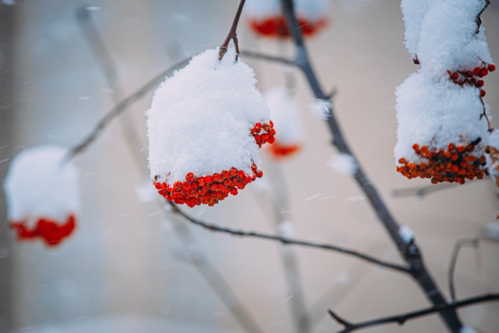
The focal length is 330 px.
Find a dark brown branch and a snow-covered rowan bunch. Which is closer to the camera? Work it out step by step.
Dark brown branch: at (286, 241), depth ≈ 34.2 cm
Snow-covered rowan bunch: at (207, 131), depth ≈ 27.2 cm
Compare the depths: 27.2 < 34.2
Answer: snow-covered rowan bunch
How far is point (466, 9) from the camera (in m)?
0.278
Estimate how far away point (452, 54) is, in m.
0.271
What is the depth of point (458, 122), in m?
0.272
